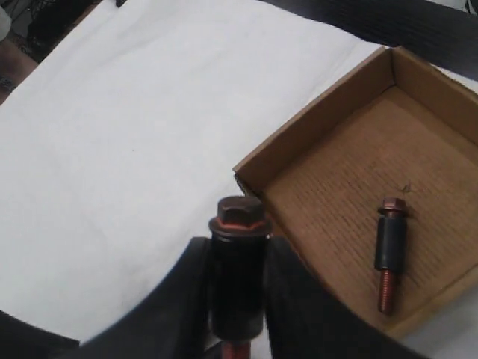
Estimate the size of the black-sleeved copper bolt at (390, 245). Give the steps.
True span ≈ 7.6 cm
Edges: (386, 314), (394, 198)
Span in the image = sqrt((394 - 386)^2 + (314 - 198)^2) = 116 px
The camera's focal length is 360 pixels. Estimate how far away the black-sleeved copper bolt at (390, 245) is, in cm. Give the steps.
Distance = focal length * true span / span in the image = 360 * 7.6 / 116 = 23.6 cm
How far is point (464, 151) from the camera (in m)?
0.264
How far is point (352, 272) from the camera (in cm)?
25.8
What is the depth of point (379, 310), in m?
0.236
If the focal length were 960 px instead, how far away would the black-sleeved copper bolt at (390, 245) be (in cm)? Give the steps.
Distance = focal length * true span / span in the image = 960 * 7.6 / 116 = 62.9 cm
